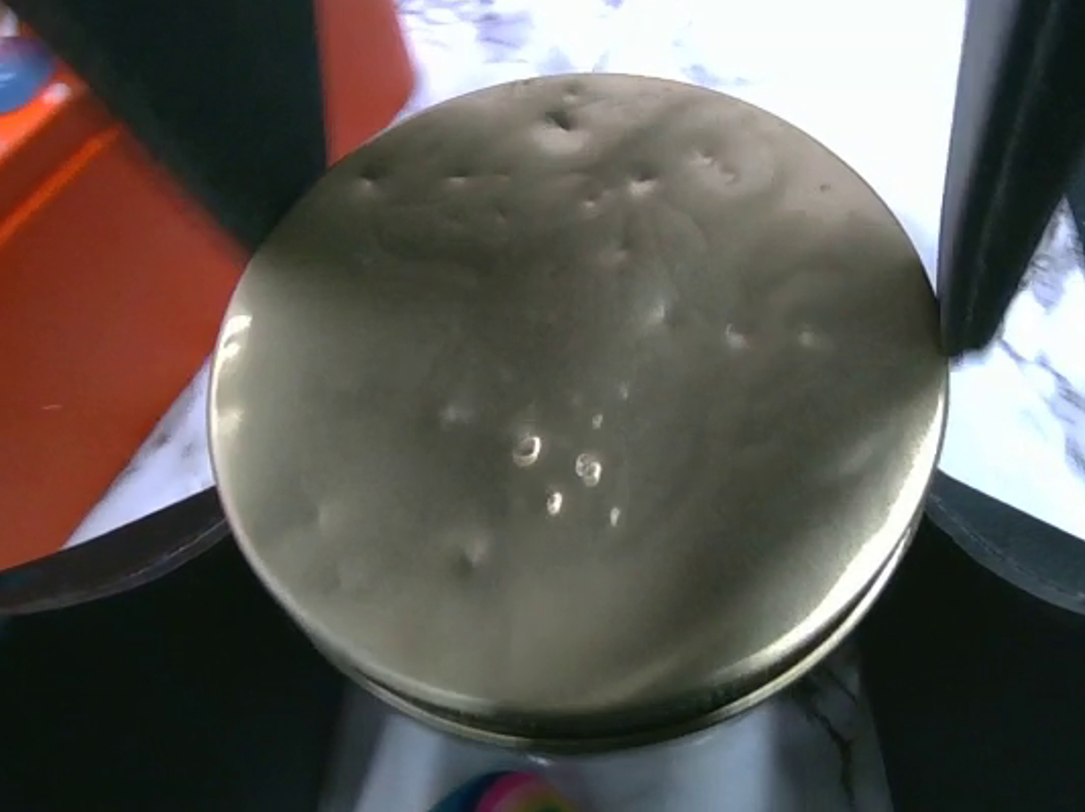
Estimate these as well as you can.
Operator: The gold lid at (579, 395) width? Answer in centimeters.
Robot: Probably around 7.8 cm.
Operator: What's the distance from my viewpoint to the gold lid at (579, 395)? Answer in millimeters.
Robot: The gold lid at (579, 395) sits about 84 mm away.
